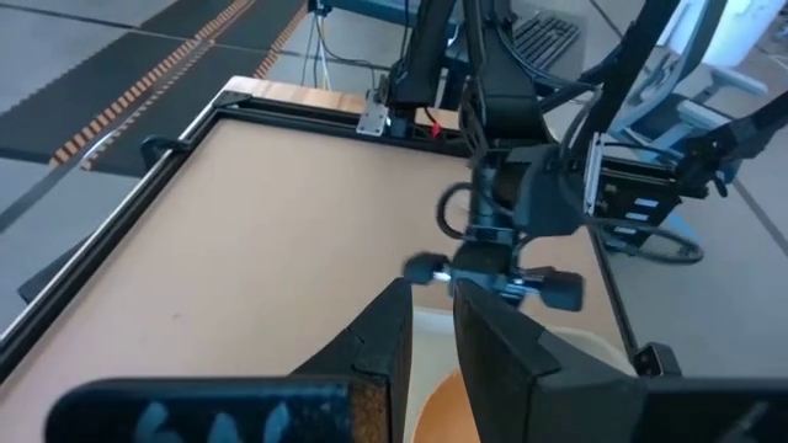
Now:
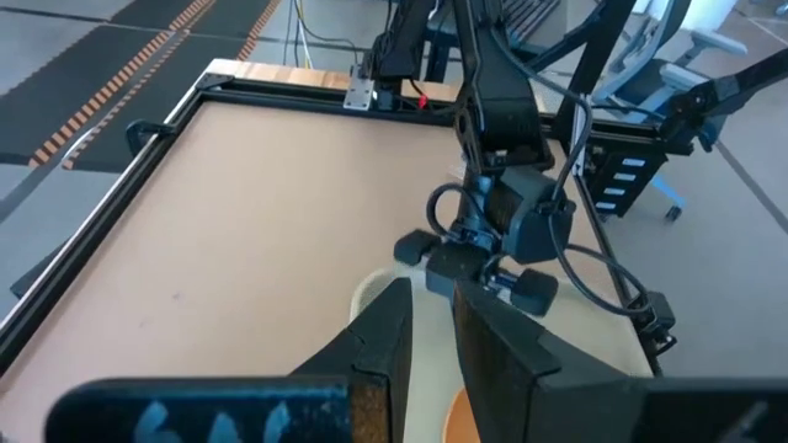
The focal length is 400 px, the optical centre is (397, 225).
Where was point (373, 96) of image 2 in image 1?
[387, 122]
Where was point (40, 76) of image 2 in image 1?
[68, 78]
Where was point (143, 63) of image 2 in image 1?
[167, 70]
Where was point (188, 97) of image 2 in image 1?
[205, 114]
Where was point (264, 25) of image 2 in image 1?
[286, 38]
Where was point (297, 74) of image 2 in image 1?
[313, 95]
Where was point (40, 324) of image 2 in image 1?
[39, 338]
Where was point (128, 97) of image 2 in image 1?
[150, 103]
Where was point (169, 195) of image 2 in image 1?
[178, 212]
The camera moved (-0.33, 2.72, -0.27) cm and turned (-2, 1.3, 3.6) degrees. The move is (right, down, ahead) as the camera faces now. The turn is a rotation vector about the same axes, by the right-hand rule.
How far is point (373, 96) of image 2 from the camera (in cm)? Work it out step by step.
Same point in image 1: (387, 122)
Lens distortion: small
Without the rotation = (387, 122) rotated by (2, -1.3, -3.6) degrees = (371, 108)
Shift in y = 108 − 96 = 12 px
Pixels from centre = 108 − 225 = -117 px
Depth = (focal length × move down − pixels from centre × move ahead) ÷ shift = (400 × 2.72 − (-117) × (-0.27)) ÷ 12 = (1088 − 31.59) ÷ 12 = 1056.41 ÷ 12 = 88.0 cm
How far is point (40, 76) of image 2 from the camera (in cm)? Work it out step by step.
Same point in image 1: (68, 78)
Lens distortion: small
Without the rotation = (68, 78) rotated by (2, -1.3, -3.6) degrees = (39, 81)
Shift in y = 81 − 76 = 5 px, too small to triangulate
Estimated depth ≈ 228.3 cm
